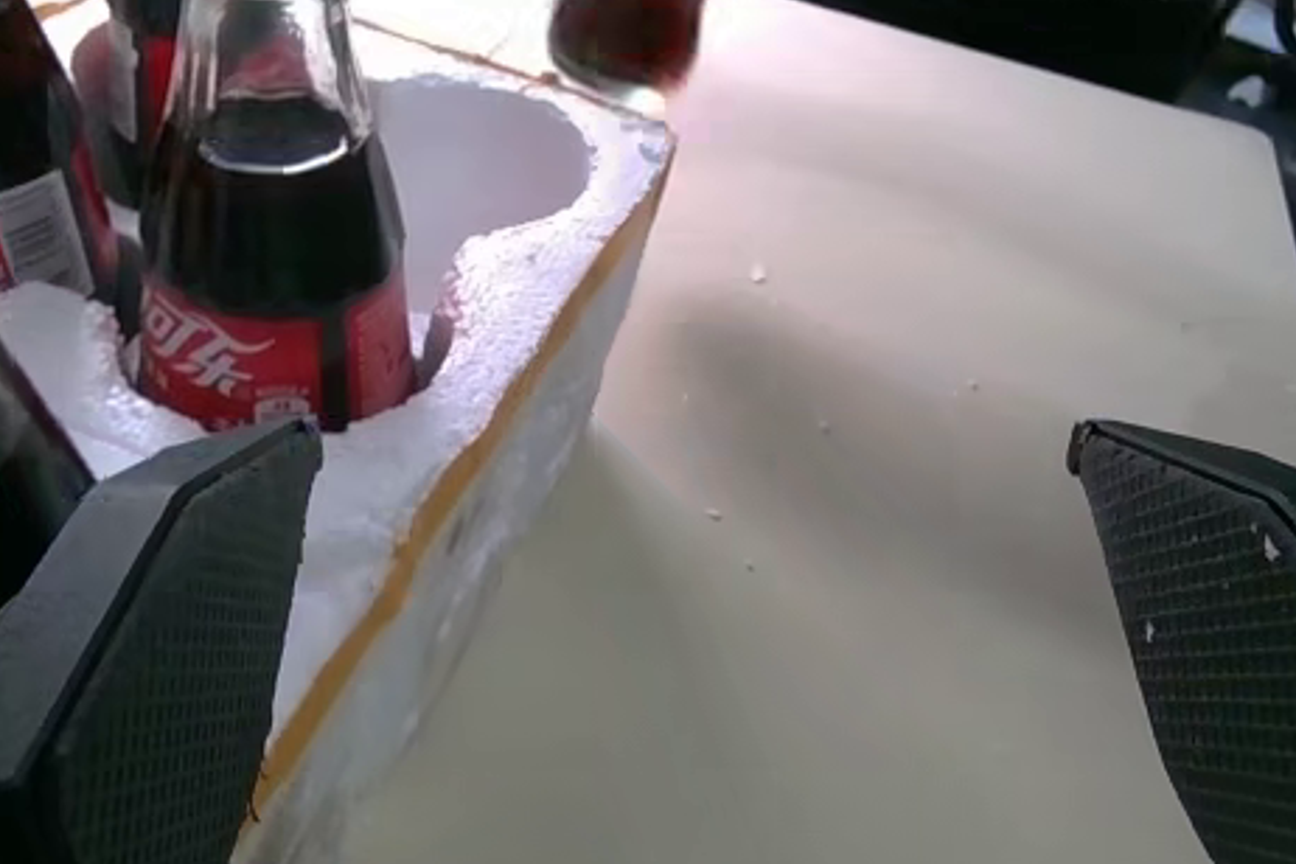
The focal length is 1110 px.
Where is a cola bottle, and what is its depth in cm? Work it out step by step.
Location: (276, 318)
Edges: (158, 136), (377, 136)
Span in the image = 377 - 158 = 219 px
Actual span ≈ 3.7 cm
Distance = focal length · actual span / span in the image = 1110 · 3.7 / 219 = 18.8 cm
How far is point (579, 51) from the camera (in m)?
0.372
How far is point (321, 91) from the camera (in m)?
0.180
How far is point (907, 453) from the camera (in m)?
0.361
